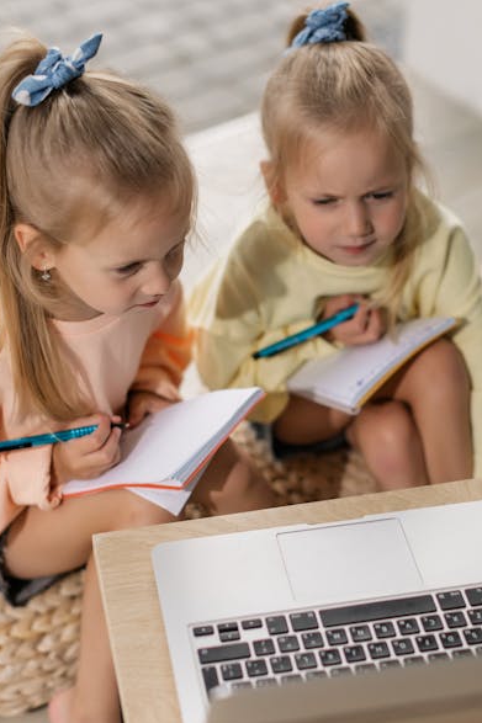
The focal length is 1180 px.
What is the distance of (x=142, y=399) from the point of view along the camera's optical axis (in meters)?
1.39

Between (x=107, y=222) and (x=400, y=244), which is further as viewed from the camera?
(x=400, y=244)

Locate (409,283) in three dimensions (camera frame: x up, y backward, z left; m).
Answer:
(0.10, -1.50, -0.21)

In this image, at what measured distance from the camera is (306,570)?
104 cm

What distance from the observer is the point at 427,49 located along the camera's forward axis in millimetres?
2449

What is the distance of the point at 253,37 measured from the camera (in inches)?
105

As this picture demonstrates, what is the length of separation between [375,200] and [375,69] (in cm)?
15

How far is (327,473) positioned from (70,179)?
0.66 metres

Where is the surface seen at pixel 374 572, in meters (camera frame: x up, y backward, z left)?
(-0.19, -1.04, -0.12)

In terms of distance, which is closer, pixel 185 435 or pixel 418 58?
pixel 185 435

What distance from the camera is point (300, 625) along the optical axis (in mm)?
987

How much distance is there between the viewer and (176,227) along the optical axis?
1159 mm

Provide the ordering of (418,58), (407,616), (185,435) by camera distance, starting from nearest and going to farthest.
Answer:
(407,616)
(185,435)
(418,58)

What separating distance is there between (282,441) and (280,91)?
48cm

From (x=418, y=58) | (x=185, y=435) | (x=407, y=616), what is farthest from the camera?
(x=418, y=58)

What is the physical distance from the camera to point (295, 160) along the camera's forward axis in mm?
1341

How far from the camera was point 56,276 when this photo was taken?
122cm

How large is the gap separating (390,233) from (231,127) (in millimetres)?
1020

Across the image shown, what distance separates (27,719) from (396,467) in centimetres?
56

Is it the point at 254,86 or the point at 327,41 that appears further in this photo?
the point at 254,86

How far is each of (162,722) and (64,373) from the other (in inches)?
17.8

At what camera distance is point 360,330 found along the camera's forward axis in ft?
4.84

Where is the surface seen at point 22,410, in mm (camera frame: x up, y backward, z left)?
(-52, -1252, 232)
